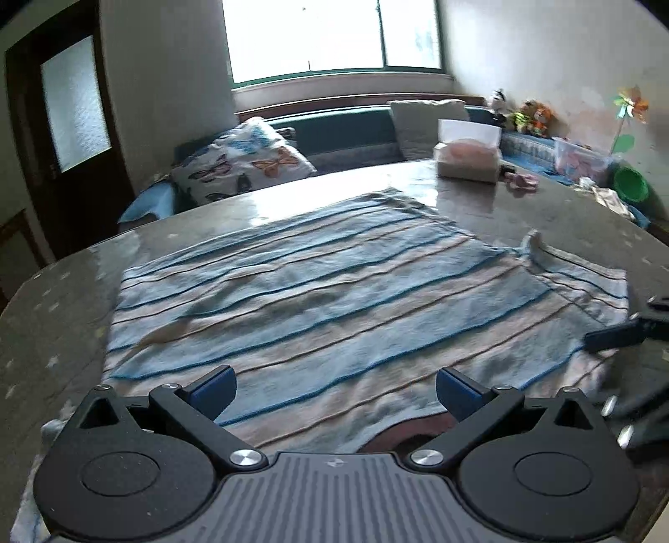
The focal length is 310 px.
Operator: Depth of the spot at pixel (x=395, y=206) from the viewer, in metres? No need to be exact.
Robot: 0.42m
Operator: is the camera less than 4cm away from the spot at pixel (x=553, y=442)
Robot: no
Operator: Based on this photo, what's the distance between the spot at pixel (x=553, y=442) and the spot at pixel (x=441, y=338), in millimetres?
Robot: 165mm
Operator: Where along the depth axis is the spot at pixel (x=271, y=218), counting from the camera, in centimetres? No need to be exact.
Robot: 45cm
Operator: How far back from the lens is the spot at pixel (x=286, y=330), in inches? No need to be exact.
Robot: 10in
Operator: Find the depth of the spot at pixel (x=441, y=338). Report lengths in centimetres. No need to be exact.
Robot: 22cm
